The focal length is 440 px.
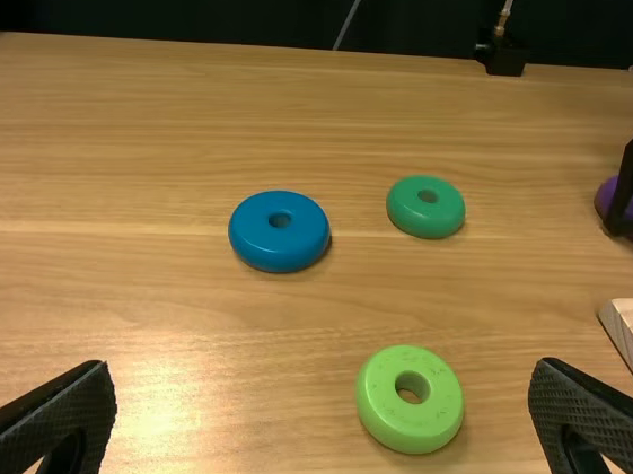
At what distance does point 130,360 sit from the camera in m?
0.231

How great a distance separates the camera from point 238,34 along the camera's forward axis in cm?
56.3

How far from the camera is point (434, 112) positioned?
0.466m

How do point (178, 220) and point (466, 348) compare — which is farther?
point (178, 220)

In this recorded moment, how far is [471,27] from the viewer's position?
58.5 cm

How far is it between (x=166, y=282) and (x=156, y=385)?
68 millimetres

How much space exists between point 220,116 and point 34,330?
0.257 m

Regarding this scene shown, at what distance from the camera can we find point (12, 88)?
0.433m

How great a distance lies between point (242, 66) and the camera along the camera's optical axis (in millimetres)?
513

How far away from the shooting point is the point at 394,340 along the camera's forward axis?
25.3 centimetres

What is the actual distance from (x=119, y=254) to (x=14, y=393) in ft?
0.323

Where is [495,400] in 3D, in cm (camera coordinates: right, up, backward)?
(9.4, -8.5, -23.0)

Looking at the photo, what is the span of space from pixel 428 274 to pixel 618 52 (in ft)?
2.188

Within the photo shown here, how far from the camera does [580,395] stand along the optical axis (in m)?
0.068

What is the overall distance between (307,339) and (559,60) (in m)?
0.702

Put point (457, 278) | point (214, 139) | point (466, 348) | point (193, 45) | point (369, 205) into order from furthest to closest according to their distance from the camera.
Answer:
point (193, 45) → point (214, 139) → point (369, 205) → point (457, 278) → point (466, 348)

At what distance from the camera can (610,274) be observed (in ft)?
1.004

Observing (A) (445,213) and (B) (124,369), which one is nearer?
(B) (124,369)

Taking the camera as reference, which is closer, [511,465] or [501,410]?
[511,465]

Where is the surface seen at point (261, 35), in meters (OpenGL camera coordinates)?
(-0.071, 0.260, -0.565)

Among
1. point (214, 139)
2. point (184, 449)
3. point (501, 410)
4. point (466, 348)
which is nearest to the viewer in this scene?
point (184, 449)

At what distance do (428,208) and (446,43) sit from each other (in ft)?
1.252

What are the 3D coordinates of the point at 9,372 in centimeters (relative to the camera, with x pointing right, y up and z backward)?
(-15.4, -6.8, -22.0)
